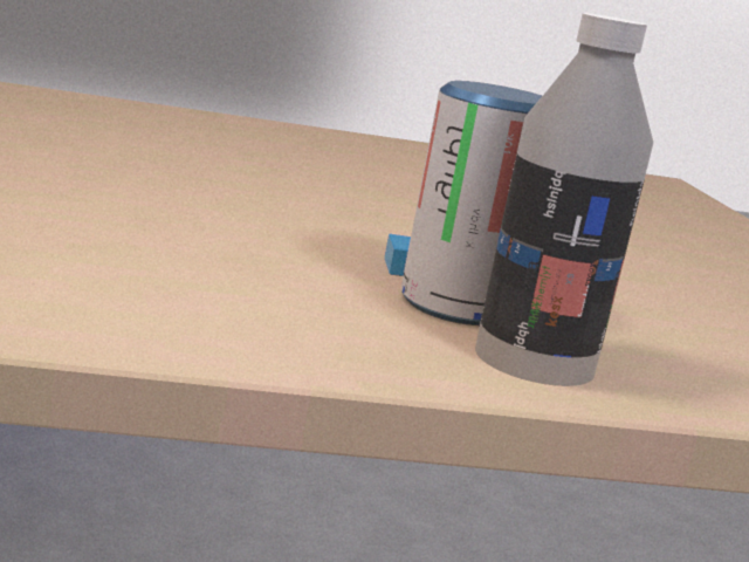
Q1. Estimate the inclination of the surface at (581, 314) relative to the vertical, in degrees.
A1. 0

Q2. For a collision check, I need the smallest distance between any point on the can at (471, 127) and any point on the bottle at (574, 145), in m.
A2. 0.01

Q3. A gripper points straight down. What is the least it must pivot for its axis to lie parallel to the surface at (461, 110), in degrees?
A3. 0

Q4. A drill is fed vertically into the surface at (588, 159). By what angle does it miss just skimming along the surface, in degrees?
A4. 0

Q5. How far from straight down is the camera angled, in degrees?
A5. 73

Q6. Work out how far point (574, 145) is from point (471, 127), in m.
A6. 0.08

